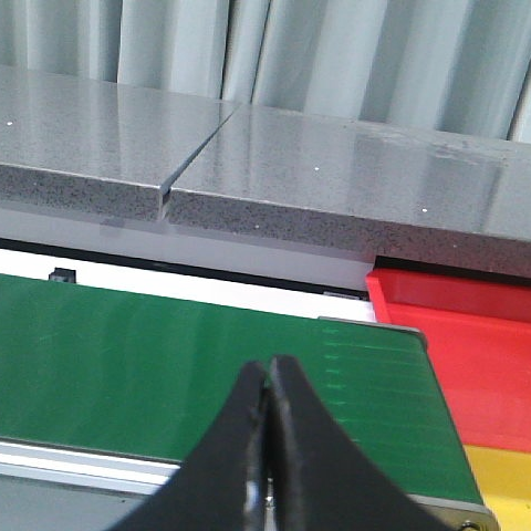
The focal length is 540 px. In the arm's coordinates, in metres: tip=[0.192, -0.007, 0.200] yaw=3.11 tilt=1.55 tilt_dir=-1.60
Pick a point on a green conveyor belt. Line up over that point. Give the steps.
Green conveyor belt: pixel (22, 358)
Spot straight below the gripper: below the image
Gap right in the image ≈ -0.129 m
Gap up in the image ≈ 0.167 m
Image right, in the arm's axes = (cos(yaw), sin(yaw)) = (cos(3.11), sin(3.11)) = (-1.000, 0.032)
Image up, in the arm's axes = (-sin(yaw), cos(yaw)) = (-0.032, -1.000)
Move = gap right × image right + gap up × image up = -0.129 × (-1.000, 0.032) + 0.167 × (-0.032, -1.000) = (0.124, -0.171) m
Target = tip + move = (0.192, -0.007) + (0.124, -0.171) = (0.316, -0.178) m
Distance to move = √(0.124² + (-0.171)²) = 0.211 m
Lined up before moving (within 0.02 m)? 0.211 ≥ 0.02, so no
